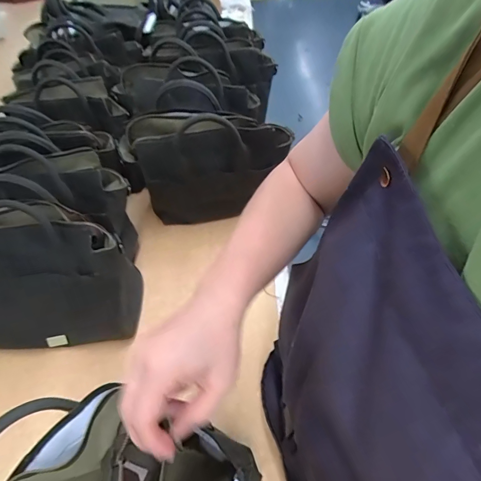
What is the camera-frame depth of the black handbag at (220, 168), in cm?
66.3
